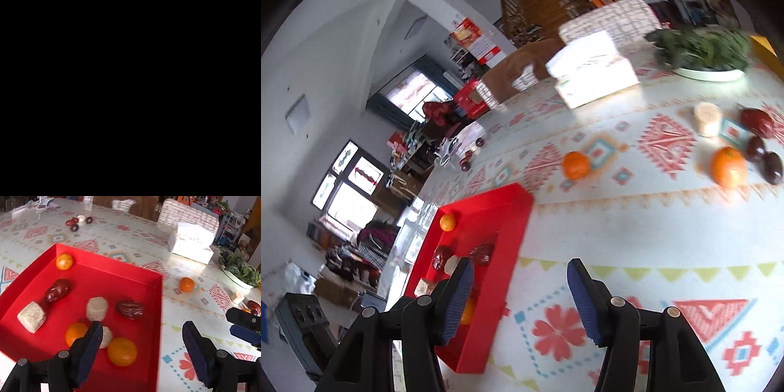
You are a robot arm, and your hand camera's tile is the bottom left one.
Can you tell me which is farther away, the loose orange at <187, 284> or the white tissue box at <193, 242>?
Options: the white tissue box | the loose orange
the white tissue box
